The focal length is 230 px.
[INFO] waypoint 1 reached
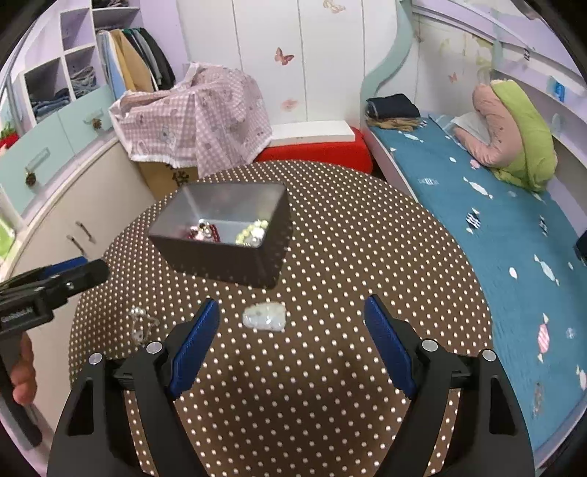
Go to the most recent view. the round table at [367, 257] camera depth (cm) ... 25.2
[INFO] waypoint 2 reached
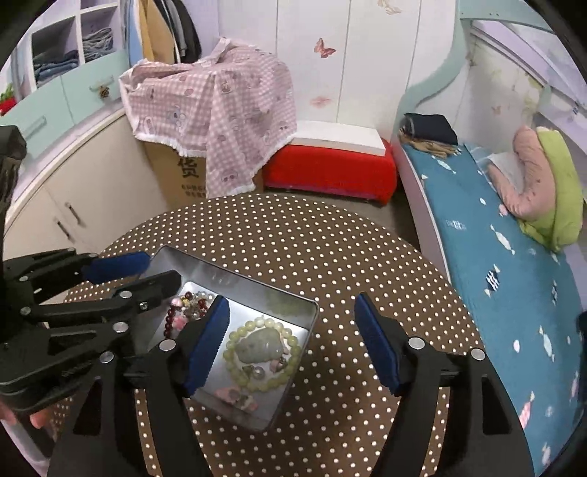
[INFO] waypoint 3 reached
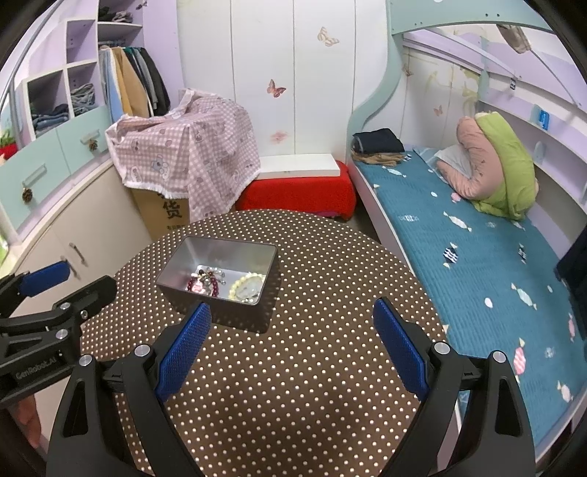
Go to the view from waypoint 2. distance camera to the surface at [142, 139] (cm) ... 71.4
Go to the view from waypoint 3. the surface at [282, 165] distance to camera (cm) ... 144.4
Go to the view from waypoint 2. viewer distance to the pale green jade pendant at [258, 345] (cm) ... 18.7
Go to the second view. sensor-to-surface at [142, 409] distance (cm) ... 14.1
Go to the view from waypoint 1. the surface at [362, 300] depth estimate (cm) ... 21.7
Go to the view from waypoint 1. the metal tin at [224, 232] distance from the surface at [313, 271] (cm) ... 13.7
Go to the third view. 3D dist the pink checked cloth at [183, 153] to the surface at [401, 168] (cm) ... 127.0
